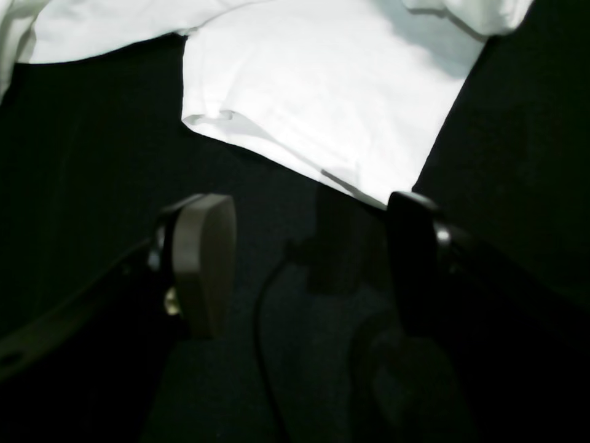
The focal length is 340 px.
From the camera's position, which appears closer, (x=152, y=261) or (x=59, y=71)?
(x=152, y=261)

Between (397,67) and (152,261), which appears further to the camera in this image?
(397,67)

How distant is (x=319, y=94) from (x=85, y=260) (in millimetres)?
180

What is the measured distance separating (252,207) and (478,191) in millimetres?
129

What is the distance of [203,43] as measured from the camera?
0.214 meters

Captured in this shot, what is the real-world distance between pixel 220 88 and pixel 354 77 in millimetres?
82

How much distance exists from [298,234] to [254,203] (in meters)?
0.032

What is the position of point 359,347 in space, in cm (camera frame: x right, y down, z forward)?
(3.7, 7.1, 19.0)

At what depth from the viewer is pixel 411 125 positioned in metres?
0.190

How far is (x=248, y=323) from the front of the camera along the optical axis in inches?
7.88

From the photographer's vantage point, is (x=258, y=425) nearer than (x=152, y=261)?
No

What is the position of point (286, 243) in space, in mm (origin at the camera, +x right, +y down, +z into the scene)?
(-5, 13, 199)

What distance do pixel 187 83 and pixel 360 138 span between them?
0.370ft

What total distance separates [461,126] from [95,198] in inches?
8.96

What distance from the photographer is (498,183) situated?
0.183 metres

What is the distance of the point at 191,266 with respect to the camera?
0.247 feet

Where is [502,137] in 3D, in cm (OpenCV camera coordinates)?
(11.6, -4.7, 18.4)

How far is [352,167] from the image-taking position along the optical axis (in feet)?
0.634

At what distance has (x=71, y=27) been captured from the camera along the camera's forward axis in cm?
22.9

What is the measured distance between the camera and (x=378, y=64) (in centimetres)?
19.5

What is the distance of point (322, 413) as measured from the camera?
191 millimetres
